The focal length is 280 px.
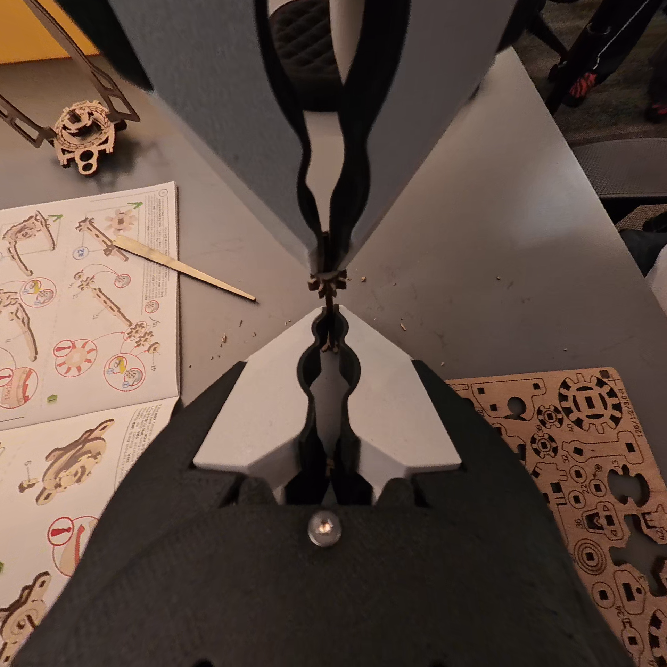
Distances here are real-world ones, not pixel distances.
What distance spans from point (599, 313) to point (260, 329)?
201 mm

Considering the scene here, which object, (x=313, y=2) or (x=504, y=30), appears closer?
(x=504, y=30)

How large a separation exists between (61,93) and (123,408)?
283 millimetres

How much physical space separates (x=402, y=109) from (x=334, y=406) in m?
0.127

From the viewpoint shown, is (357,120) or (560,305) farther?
(560,305)

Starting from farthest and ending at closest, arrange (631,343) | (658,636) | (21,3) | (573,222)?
(21,3) → (573,222) → (631,343) → (658,636)

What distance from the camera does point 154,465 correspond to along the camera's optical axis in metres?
0.065

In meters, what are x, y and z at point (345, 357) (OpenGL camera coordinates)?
(0.005, -0.009, -0.106)

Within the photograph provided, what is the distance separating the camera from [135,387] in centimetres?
15.2

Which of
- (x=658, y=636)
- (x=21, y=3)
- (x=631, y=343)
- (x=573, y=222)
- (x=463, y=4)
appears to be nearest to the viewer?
(x=463, y=4)

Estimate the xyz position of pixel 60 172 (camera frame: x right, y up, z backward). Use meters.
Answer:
(-0.201, 0.118, -0.206)

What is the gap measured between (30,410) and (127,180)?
0.533ft

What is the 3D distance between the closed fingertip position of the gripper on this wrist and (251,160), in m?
0.100

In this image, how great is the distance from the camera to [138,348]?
15.9 centimetres

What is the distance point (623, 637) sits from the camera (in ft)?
0.377

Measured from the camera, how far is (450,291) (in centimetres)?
17.2

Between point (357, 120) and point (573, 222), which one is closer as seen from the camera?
point (357, 120)

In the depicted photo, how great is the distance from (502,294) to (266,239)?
15.4 cm

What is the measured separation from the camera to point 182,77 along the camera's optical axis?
0.143ft

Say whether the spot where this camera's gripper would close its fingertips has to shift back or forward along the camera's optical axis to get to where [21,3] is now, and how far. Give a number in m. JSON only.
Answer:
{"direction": "forward", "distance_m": 0.062}

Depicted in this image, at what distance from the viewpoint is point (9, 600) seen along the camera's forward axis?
0.366ft

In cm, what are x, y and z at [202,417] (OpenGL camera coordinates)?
(-3.6, -2.3, -7.6)

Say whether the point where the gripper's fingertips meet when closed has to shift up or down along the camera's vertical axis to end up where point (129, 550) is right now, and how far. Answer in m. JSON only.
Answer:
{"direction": "down", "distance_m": 0.054}

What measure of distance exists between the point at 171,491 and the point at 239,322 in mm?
116

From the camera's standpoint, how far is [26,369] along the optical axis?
0.155 metres

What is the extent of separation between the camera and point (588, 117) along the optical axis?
46.45 inches

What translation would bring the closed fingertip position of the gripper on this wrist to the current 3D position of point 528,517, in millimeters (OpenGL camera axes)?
(39, -51, 98)
